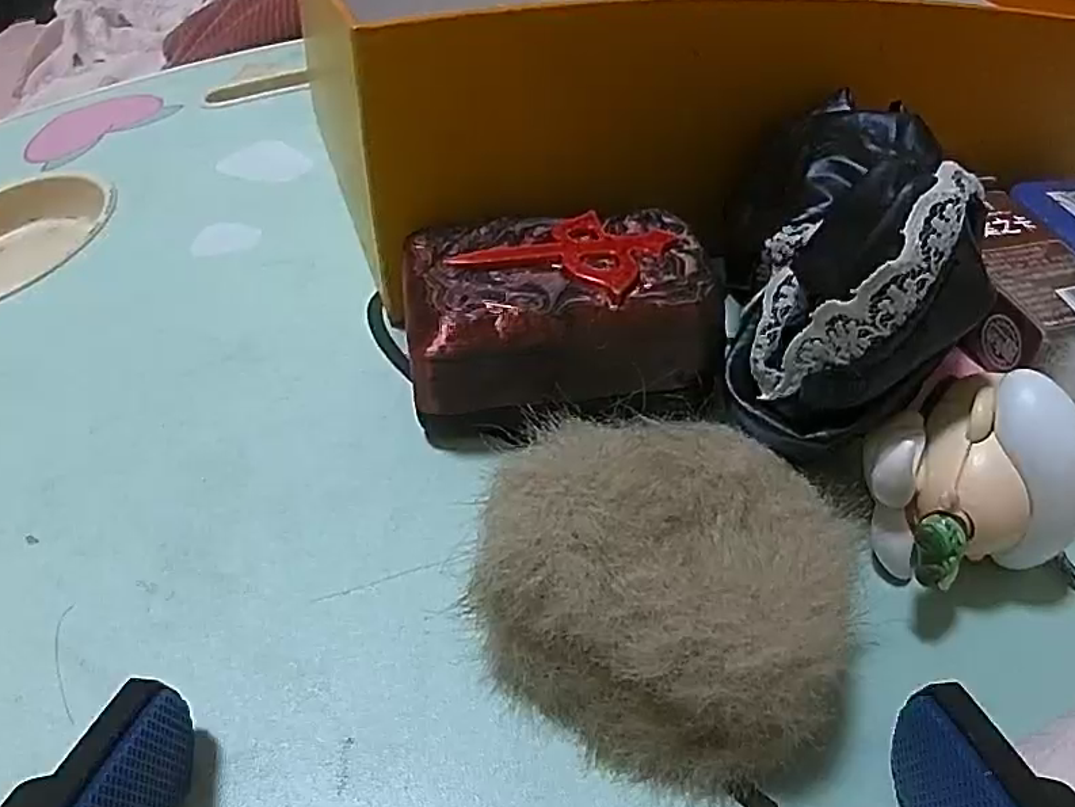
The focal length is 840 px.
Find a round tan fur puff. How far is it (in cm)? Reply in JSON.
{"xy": [667, 611], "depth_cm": 11.4}
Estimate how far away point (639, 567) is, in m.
0.118
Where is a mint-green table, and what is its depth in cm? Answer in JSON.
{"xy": [3, 522], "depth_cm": 15.7}
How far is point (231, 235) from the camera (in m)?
0.230
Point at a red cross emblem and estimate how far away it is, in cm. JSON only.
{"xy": [605, 262], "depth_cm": 16.2}
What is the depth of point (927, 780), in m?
0.102
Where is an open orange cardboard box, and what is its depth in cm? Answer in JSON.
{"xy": [721, 54], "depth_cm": 17.2}
